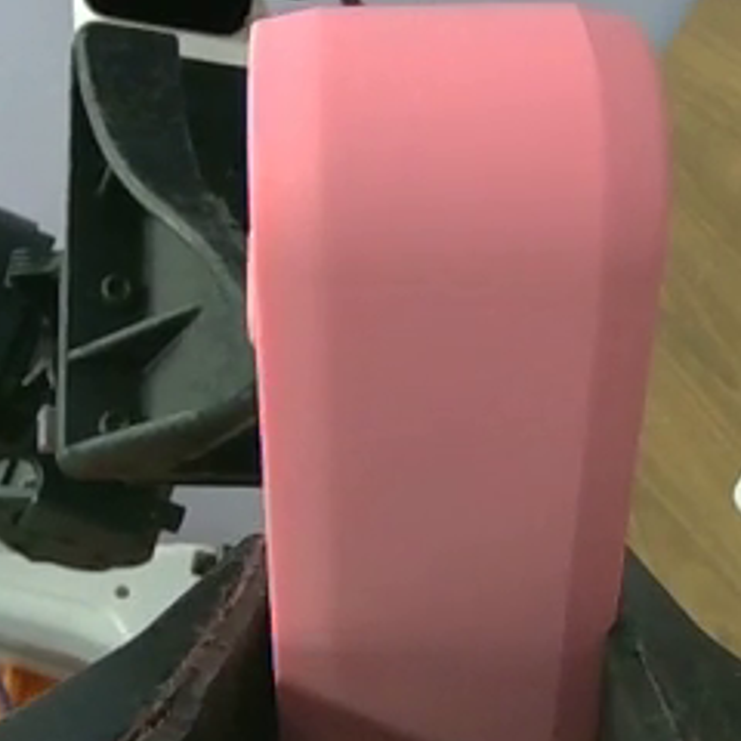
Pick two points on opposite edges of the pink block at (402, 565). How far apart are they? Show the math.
Actual size ~ 3.0 cm
Edges: (270, 565), (622, 565)
Apparent size = 622 - 270 = 352 px
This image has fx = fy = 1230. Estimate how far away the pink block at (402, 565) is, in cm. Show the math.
Depth = focal length * actual size / apparent size = 1230 * 3.0 / 352 = 10.5 cm
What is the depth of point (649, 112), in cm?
9.0
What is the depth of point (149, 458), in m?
0.243
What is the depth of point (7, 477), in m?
0.396
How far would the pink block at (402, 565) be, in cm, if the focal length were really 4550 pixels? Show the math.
Depth = focal length * actual size / apparent size = 4550 * 3.0 / 352 = 38.8 cm
